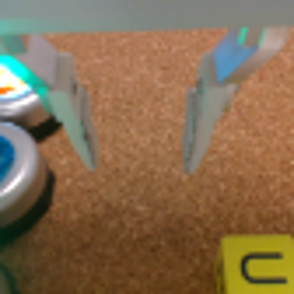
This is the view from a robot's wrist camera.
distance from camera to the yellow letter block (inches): 7
